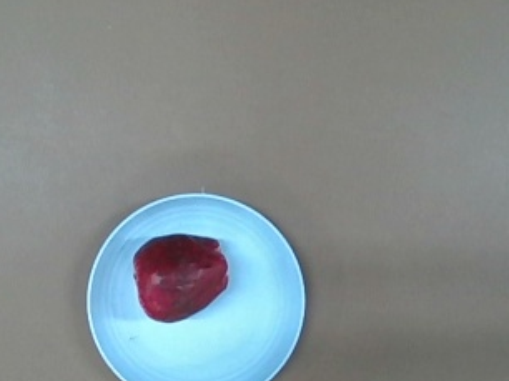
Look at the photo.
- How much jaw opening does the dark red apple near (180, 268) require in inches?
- Approximately 3.0 inches
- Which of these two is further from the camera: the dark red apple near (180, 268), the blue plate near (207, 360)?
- The blue plate
